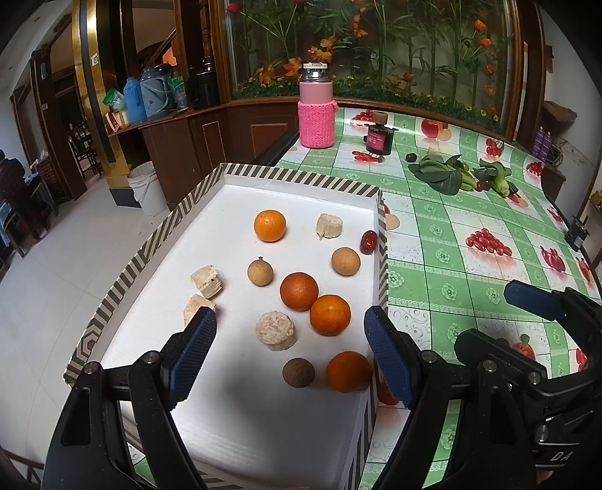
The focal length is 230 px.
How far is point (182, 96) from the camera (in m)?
1.13
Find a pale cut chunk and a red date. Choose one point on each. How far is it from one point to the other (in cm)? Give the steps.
Pale cut chunk: at (275, 331), depth: about 16.2 cm
Red date: at (368, 242), depth: about 23.2 cm
Difference in the image plane: about 11.3 cm
Depth difference = 23.2 - 16.2 = 7.0 cm
Total distance = sqrt(difference in the image plane^2 + depth difference^2) = sqrt(11.3^2 + 7.0^2) = 13.3 cm
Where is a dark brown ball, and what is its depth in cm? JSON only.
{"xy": [298, 372], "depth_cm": 14.2}
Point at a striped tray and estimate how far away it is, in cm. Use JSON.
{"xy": [297, 175], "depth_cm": 29.4}
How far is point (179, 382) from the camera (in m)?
0.07
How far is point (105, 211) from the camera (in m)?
1.82
